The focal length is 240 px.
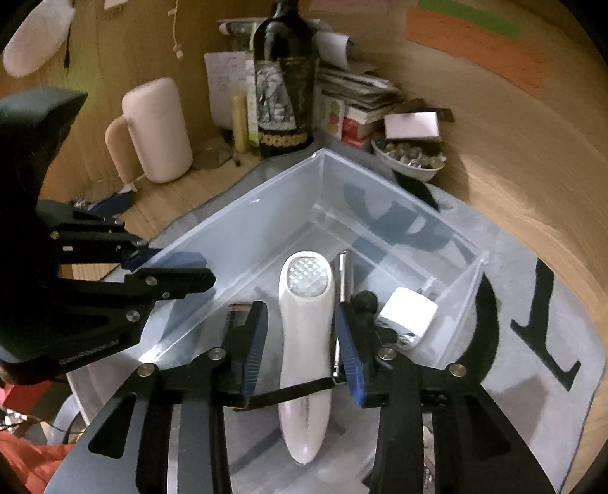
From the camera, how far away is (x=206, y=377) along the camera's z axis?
64 millimetres

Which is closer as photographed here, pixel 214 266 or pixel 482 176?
pixel 214 266

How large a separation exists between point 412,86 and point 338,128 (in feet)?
0.475

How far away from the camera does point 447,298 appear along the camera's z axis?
0.548ft

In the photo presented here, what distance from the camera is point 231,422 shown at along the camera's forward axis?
0.129 metres

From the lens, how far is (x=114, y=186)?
285 mm

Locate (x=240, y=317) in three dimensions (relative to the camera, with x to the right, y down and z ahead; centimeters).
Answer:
(-4.8, 5.4, 17.2)

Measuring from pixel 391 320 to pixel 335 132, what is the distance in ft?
0.840

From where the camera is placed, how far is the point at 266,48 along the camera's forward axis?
0.191 m

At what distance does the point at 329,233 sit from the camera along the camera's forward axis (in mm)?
238

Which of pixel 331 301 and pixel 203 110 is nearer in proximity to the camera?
pixel 331 301

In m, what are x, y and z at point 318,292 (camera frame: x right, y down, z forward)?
(0.010, 0.030, 0.156)

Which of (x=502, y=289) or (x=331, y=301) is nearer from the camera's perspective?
(x=331, y=301)

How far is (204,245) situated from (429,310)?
0.527 ft

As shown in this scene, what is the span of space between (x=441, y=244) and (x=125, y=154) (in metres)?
0.377

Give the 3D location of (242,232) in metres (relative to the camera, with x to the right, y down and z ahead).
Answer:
(-0.046, -0.011, 0.176)

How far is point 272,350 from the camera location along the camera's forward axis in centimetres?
16.7

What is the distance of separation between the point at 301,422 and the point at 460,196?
378 millimetres

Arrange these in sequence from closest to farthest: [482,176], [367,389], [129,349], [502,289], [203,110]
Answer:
1. [367,389]
2. [129,349]
3. [502,289]
4. [482,176]
5. [203,110]

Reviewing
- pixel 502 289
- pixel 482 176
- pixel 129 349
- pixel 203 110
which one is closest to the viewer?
pixel 129 349

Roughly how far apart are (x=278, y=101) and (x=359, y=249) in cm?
18.4

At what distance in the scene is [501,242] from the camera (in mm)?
240

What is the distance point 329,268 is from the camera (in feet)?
0.551
